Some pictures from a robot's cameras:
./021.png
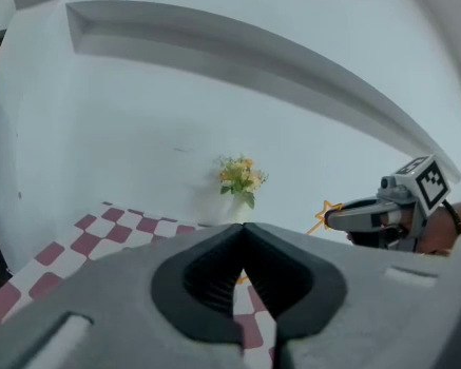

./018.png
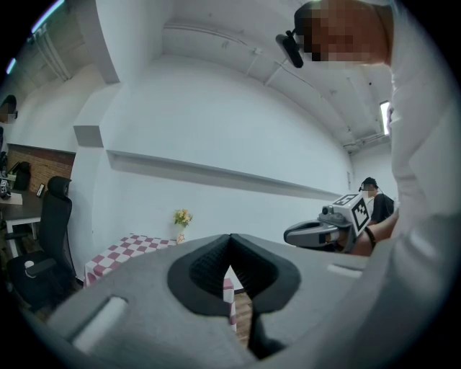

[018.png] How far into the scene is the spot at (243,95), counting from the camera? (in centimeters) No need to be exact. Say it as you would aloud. One hundred nineteen centimetres
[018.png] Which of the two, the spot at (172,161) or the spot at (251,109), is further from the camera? The spot at (251,109)
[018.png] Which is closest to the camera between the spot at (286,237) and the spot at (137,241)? The spot at (286,237)
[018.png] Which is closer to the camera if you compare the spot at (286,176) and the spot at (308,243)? The spot at (308,243)
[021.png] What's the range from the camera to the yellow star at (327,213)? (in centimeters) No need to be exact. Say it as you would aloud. Twenty-three centimetres
